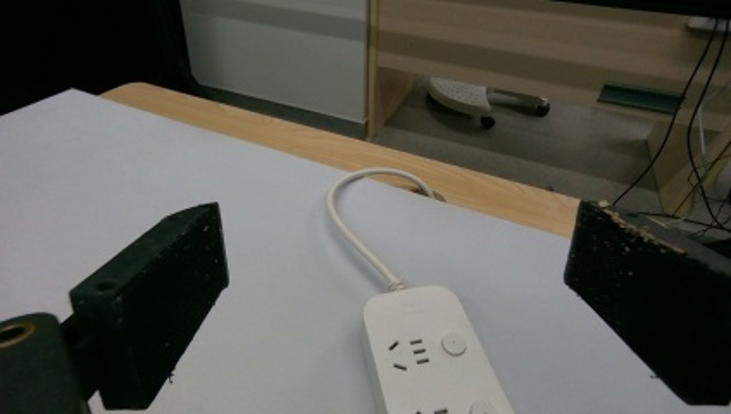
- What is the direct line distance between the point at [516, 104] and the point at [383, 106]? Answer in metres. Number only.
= 0.79
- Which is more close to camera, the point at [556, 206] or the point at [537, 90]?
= point at [556, 206]
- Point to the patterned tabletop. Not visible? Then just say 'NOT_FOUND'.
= NOT_FOUND
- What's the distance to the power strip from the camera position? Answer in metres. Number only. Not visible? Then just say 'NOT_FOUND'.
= 0.22
